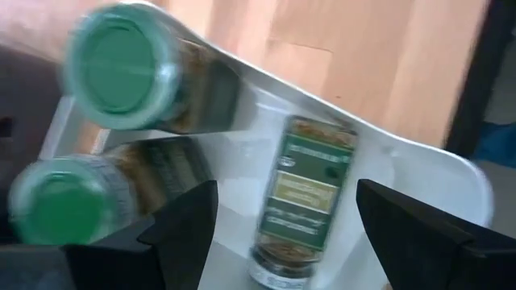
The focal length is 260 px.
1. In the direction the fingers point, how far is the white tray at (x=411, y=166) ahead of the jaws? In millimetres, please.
It's 72 mm.
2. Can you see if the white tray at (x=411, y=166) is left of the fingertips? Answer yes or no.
no
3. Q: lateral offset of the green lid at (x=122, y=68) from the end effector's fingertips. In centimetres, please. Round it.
From here, 6 cm to the left.
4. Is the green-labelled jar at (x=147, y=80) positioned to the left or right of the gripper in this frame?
Looks like left.
